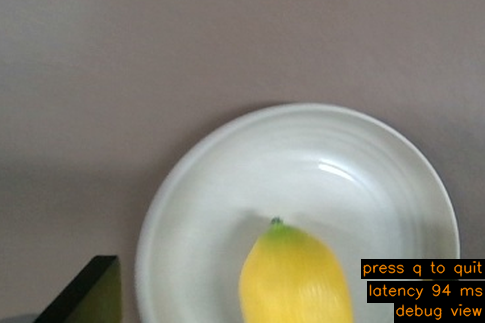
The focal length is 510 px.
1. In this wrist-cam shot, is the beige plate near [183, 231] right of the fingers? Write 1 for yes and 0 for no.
0
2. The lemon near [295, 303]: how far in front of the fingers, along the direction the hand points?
94 millimetres
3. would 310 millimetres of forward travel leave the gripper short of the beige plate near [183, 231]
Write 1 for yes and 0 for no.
0
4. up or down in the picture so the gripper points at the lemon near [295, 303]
down
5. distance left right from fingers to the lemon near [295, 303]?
6 millimetres right
